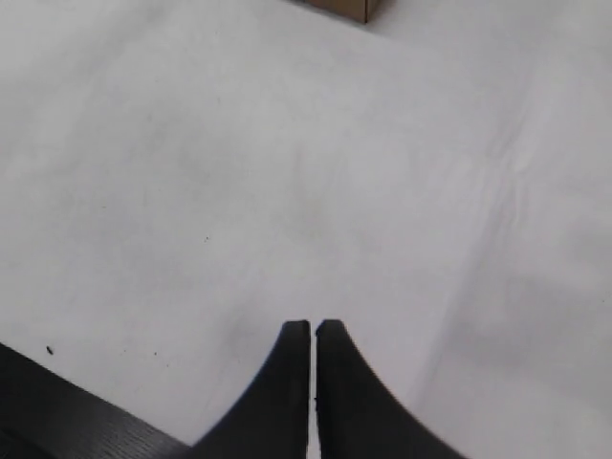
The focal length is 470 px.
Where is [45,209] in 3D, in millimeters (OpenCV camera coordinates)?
(-233, 1, 413)

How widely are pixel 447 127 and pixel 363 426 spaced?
36.7cm

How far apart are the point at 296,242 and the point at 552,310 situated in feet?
0.665

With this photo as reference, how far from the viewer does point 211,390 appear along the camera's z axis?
36.0 cm

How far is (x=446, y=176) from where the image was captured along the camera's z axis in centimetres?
39.5

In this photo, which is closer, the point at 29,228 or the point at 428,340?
the point at 428,340

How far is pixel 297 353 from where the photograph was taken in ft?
0.315

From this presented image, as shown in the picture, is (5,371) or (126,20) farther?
(126,20)

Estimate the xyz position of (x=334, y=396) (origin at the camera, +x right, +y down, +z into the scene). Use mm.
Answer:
(4, 33, 82)

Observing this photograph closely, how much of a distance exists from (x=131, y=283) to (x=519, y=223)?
1.049 feet

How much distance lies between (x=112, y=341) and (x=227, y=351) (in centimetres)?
9.3

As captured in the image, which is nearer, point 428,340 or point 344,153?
point 428,340

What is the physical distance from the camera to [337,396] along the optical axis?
8.1cm

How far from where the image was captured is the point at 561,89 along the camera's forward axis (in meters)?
0.409

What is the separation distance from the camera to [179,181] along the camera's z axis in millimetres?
413

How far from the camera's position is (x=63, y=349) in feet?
1.237

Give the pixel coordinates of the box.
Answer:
(357, 10)

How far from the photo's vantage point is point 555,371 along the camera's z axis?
346mm
